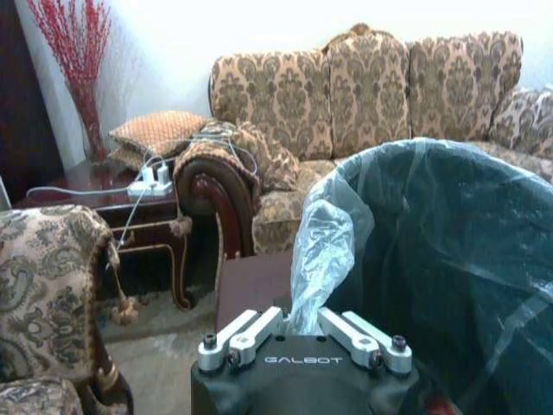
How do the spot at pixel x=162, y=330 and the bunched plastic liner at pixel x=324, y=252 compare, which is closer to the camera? the bunched plastic liner at pixel x=324, y=252
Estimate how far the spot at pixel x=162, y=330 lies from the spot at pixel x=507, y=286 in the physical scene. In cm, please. about 147.1 centimeters
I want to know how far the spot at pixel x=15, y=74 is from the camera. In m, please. about 1.688 meters
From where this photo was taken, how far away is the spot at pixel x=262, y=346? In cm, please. about 14.8 centimeters
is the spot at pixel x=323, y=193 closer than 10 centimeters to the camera nope
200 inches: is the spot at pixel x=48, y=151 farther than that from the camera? nope
